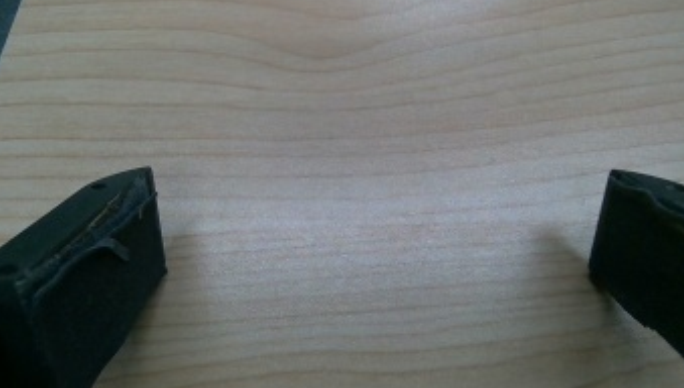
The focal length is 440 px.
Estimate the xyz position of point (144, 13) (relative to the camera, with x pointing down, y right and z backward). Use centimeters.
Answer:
(-5.3, -5.8, -12.5)

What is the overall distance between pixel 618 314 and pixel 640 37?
0.260 ft

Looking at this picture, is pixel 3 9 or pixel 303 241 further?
pixel 3 9

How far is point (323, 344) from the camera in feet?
0.30

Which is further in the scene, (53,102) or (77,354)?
(53,102)

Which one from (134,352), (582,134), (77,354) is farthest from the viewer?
(582,134)

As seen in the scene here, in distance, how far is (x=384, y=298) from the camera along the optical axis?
9.4 centimetres

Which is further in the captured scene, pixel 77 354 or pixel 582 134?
pixel 582 134

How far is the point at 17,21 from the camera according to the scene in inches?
4.83

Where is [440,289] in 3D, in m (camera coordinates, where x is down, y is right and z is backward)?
(0.020, 0.021, -0.095)

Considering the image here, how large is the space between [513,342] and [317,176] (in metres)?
0.06

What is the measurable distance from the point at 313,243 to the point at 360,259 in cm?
1.1

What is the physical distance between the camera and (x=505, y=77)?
4.59 inches

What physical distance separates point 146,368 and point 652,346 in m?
0.10

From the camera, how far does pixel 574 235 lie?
0.10 m

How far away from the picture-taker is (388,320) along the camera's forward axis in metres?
0.09

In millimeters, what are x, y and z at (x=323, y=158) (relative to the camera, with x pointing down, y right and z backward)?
(-9, -4, -107)

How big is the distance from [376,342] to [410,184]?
0.04 m

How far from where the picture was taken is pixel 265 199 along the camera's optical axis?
0.336ft

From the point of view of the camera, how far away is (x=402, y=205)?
0.336ft

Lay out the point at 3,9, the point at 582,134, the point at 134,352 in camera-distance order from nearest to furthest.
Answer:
the point at 134,352 < the point at 582,134 < the point at 3,9

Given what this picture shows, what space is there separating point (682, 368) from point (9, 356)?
0.12 meters

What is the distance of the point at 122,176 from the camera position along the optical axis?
0.08m
